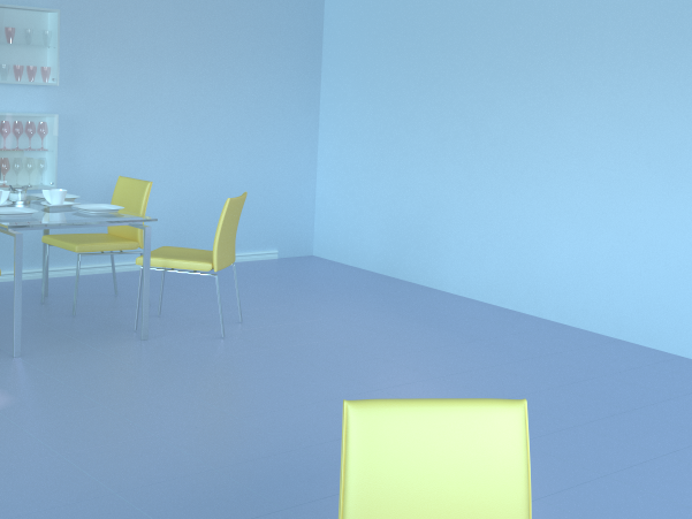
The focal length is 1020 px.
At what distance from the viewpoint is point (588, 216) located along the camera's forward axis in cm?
559

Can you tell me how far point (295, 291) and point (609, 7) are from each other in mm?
2519

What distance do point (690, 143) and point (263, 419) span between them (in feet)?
8.55

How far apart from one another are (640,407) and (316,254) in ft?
12.5

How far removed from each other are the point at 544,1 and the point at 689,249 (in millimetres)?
1696

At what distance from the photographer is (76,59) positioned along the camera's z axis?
6319mm

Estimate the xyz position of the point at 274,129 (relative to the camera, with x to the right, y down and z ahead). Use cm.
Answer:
(-51, -94, 735)

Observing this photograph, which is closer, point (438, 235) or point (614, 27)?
point (614, 27)

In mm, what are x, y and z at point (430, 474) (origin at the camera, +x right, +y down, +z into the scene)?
(152, 386, 1855)

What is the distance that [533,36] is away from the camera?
229 inches

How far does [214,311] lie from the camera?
225 inches

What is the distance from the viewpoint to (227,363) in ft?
15.3

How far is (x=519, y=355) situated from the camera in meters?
5.05

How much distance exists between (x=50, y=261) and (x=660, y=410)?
3.88 metres

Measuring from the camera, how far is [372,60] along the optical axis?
7.04 metres

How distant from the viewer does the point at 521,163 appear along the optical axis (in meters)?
5.98

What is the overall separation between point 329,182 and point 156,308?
2.22 meters

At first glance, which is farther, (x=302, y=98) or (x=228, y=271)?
(x=302, y=98)

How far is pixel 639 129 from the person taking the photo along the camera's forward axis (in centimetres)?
528

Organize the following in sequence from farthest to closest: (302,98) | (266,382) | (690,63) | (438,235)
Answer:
(302,98), (438,235), (690,63), (266,382)

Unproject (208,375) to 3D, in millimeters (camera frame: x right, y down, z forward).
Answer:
(-589, 499, 4461)

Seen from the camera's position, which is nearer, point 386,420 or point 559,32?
point 386,420

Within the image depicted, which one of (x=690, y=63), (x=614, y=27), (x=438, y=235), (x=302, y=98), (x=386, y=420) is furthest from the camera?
(x=302, y=98)
